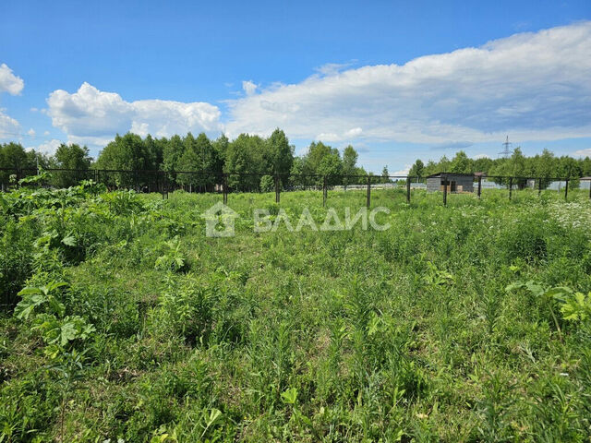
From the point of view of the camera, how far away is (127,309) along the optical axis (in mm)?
3912

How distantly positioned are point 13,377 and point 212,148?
58.9 m

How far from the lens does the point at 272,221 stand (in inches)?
409

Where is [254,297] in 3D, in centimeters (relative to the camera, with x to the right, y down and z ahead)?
(-64, 118, 485)

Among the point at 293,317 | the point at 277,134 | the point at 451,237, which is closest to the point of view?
the point at 293,317

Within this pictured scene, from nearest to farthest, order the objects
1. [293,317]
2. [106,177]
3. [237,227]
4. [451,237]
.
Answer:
1. [293,317]
2. [451,237]
3. [237,227]
4. [106,177]

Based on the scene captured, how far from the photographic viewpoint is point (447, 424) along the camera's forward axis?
2650mm

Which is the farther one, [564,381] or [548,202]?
[548,202]

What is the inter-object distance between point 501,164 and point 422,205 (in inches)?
2787

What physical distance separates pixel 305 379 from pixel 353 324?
99 centimetres

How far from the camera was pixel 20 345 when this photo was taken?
3488 millimetres

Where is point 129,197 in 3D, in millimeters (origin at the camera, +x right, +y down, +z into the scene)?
(-5039, -744, 9539)

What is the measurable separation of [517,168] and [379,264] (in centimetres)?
6795

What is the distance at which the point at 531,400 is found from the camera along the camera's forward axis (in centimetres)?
278

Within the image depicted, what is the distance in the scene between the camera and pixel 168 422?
8.73 ft

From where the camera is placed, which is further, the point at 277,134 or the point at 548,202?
the point at 277,134

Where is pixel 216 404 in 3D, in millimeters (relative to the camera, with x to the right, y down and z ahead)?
(-709, 1646, 2818)

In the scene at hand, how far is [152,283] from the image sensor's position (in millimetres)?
5078

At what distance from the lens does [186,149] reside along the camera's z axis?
183 feet

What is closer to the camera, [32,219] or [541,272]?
[541,272]

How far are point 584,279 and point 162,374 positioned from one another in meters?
5.50

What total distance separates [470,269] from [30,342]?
6.37 meters

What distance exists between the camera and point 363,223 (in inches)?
400
